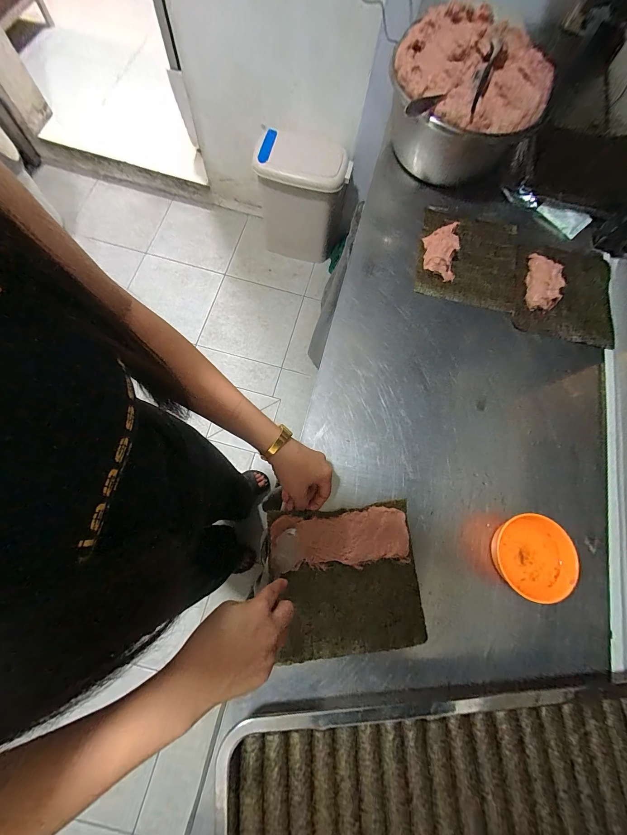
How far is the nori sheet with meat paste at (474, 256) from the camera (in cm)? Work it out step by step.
Opposite edges: (418, 252), (516, 271)
Real span ≈ 18.6 cm
Span in the image = √((516 − 418)² + (271 − 252)²) = 100 px
Focal length ≈ 310 px
Depth = focal length × real span ÷ span in the image = 310 × 18.6 ÷ 100 = 57.7 cm
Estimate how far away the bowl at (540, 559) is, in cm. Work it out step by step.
Opposite edges: (535, 513), (535, 603)
Real span ≈ 12.2 cm
Span in the image = 603 − 513 = 90 px
Depth = focal length × real span ÷ span in the image = 310 × 12.2 ÷ 90 = 42.0 cm
